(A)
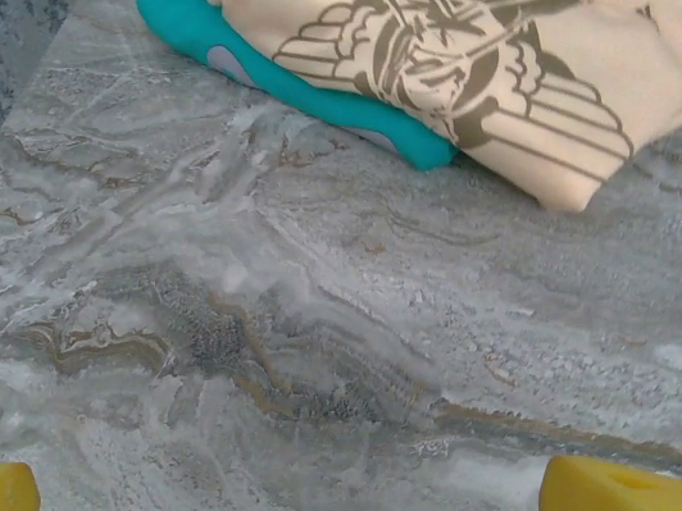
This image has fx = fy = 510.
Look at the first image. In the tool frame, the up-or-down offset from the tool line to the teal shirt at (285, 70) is 68 mm up.
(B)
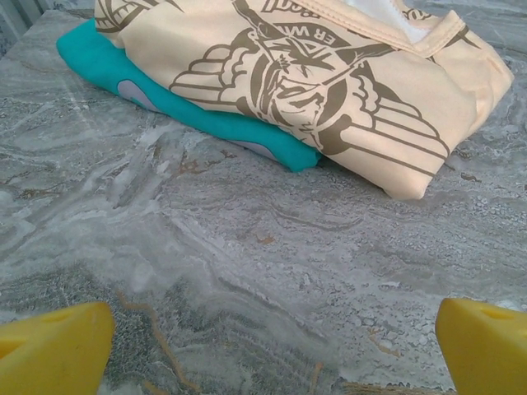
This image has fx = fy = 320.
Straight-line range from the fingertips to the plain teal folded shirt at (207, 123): 148 mm.
